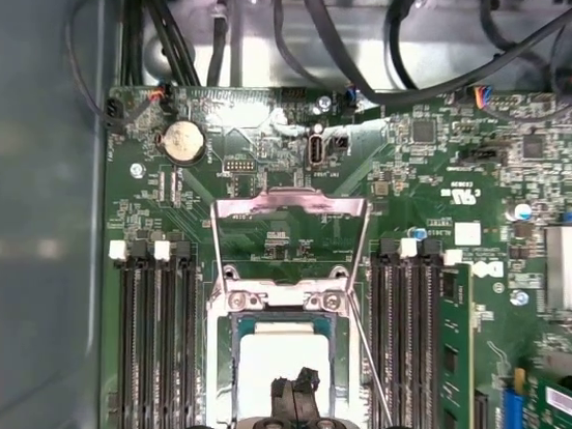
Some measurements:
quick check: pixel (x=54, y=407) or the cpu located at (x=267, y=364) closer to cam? pixel (x=54, y=407)
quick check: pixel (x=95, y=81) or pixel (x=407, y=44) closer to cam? pixel (x=95, y=81)
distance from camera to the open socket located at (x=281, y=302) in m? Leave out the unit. 0.20
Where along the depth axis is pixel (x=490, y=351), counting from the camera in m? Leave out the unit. 0.21
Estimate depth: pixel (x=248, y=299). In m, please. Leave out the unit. 0.20
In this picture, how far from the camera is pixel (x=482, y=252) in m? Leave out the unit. 0.22
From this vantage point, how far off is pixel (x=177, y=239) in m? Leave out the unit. 0.21
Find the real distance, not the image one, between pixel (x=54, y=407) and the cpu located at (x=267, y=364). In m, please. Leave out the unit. 0.09
